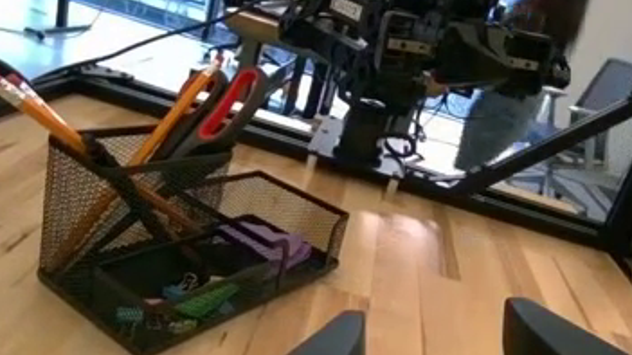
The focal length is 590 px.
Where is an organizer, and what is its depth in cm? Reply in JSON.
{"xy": [180, 240], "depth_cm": 40.5}
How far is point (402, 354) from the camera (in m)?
0.416
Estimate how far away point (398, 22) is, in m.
0.551
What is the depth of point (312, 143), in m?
0.745
